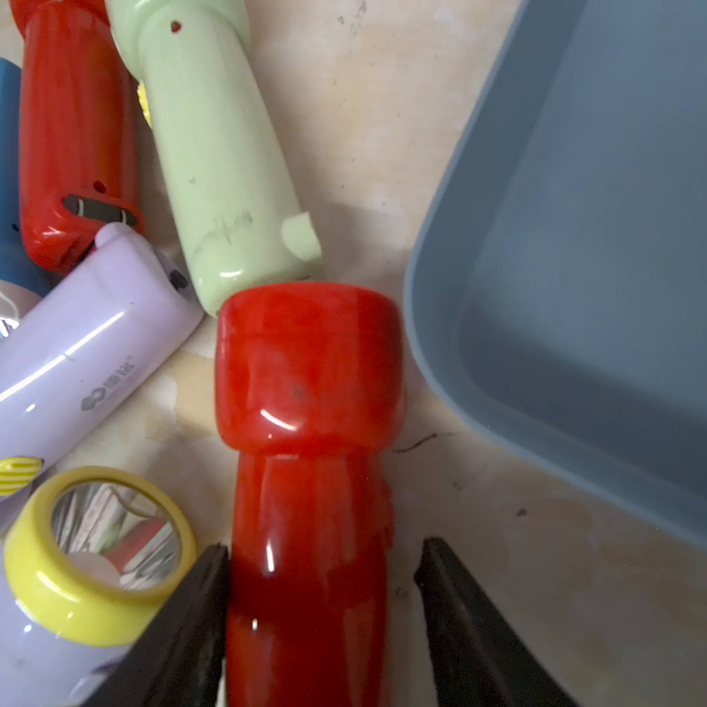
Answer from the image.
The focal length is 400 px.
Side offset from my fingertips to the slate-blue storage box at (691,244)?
Right 91 mm.

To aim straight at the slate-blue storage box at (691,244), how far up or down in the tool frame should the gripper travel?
Up 64 mm.

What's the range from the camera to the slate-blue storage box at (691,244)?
99 mm.

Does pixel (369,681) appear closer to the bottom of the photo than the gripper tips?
Yes.

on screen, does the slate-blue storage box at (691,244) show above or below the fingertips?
Above.

